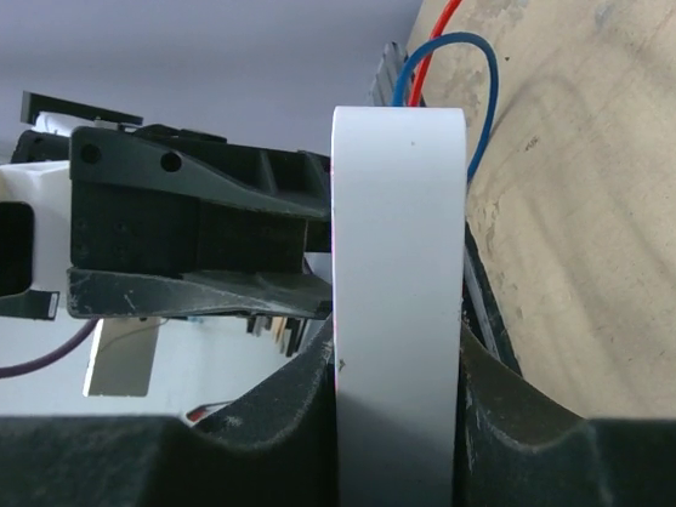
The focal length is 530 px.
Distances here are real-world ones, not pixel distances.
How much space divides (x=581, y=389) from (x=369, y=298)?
22.2 centimetres

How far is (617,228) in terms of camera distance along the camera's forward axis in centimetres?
25.9

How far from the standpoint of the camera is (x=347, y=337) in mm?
95

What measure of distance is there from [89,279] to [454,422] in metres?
0.186

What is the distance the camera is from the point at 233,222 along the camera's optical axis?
0.773 feet

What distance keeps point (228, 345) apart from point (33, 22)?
2.746 metres

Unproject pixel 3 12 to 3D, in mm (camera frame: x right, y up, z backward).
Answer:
(-379, 275, -652)

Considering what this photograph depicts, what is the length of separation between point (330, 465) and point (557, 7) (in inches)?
13.86

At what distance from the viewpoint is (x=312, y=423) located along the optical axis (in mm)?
90

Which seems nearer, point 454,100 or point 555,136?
point 555,136

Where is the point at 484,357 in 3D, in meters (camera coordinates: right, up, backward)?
(0.034, -0.024, -0.119)

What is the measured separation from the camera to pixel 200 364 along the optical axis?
3.157m

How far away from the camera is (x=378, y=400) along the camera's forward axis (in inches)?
3.78

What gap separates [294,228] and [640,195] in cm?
17.1

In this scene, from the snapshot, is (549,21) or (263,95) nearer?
(549,21)

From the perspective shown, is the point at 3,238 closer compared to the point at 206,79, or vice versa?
the point at 3,238

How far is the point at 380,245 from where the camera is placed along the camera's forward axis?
94 millimetres

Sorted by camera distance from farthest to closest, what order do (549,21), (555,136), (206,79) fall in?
(206,79)
(549,21)
(555,136)

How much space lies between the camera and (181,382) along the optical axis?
10.095 feet

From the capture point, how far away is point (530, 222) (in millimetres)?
336

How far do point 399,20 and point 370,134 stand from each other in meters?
0.646

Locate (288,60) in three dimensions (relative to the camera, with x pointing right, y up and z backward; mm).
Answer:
(-63, 253, -707)

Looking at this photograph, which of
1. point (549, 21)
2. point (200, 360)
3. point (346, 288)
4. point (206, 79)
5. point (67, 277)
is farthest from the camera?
point (200, 360)
